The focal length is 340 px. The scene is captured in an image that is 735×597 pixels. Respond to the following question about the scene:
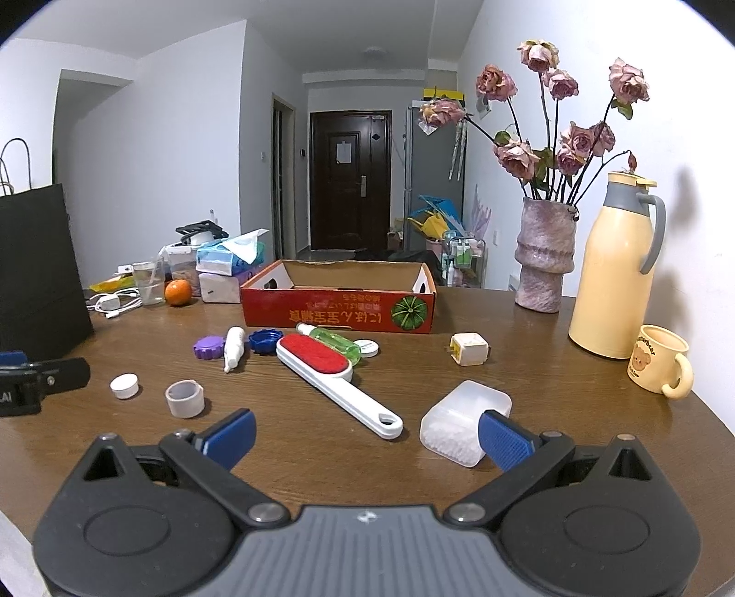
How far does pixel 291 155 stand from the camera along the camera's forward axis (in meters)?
3.882

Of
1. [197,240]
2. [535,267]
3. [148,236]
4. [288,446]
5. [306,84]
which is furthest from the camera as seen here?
[306,84]

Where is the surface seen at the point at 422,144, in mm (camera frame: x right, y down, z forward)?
(497, -1748, 2833)

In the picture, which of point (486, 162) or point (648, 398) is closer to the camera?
point (648, 398)

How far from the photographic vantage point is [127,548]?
37 millimetres

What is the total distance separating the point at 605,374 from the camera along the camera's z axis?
1.434 feet

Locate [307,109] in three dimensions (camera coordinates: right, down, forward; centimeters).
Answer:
(-91.1, -325.6, 419.9)

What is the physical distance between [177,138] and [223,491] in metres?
3.501

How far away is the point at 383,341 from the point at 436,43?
3609 millimetres

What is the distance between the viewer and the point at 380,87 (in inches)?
156.62

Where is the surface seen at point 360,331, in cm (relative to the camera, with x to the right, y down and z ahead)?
(-1.4, 0.1, 57.0)

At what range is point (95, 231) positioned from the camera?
9.351ft

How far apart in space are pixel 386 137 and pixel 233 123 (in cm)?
259.2

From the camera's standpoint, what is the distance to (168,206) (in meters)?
2.724

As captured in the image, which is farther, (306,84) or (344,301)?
(306,84)

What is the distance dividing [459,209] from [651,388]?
2974 millimetres

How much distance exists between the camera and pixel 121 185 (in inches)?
103.79

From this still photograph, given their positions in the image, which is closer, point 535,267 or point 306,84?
point 535,267

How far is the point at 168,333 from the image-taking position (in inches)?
21.95

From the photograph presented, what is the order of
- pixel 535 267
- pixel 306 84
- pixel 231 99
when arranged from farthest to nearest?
pixel 306 84 → pixel 231 99 → pixel 535 267

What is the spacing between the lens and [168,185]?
103.92 inches

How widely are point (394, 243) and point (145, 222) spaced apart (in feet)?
10.483

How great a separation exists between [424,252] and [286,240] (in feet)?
9.126
